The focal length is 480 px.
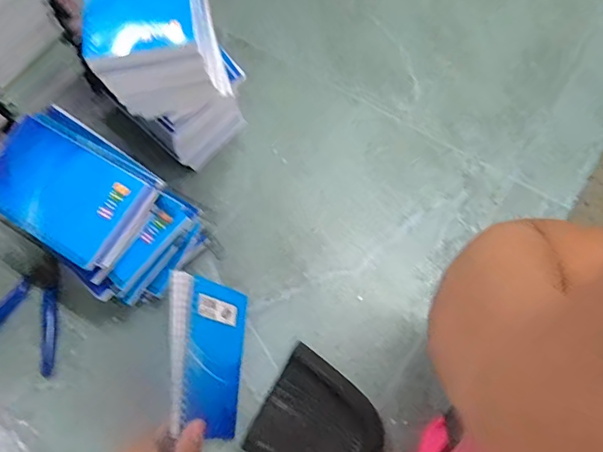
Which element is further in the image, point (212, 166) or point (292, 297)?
point (212, 166)

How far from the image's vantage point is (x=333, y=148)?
511 mm

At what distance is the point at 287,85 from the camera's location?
545 millimetres

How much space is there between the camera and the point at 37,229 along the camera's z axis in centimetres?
37.1

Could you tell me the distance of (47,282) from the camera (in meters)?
0.474

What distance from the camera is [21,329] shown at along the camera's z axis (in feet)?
1.497

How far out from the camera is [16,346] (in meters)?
0.449

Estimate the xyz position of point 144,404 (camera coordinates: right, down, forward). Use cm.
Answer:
(-14.4, 16.5, 42.9)

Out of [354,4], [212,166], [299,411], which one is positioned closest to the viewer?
[299,411]

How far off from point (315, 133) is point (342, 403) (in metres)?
0.277

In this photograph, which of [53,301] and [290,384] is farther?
[53,301]

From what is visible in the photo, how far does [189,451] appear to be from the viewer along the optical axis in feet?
1.106

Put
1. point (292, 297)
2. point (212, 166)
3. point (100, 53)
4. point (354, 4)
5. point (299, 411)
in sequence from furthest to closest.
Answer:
point (354, 4)
point (212, 166)
point (292, 297)
point (299, 411)
point (100, 53)

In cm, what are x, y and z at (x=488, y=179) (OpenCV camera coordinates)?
(19.7, -4.9, 50.7)

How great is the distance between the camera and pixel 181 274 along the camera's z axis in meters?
0.399

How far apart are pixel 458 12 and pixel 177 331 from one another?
0.480m

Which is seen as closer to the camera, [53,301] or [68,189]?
[68,189]

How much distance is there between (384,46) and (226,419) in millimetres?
442

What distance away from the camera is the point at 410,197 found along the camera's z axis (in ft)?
1.626

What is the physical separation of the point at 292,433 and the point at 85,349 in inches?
8.36

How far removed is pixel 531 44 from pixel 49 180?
0.521 metres

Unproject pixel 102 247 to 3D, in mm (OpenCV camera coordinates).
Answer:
(-155, 16, 366)

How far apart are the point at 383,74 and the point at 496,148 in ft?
0.499
